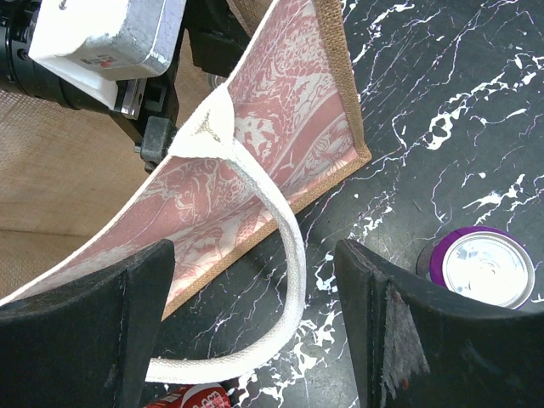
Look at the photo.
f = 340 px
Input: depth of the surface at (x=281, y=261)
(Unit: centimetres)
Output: roughly 38.1 centimetres
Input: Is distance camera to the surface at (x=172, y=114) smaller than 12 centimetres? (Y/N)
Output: N
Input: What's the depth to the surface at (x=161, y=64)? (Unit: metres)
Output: roughly 0.119 metres
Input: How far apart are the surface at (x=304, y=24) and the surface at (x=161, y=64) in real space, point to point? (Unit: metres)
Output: roughly 0.090 metres
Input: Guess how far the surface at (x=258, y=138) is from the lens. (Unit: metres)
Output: roughly 0.211 metres
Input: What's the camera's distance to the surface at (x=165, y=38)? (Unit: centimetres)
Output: roughly 11.7 centimetres
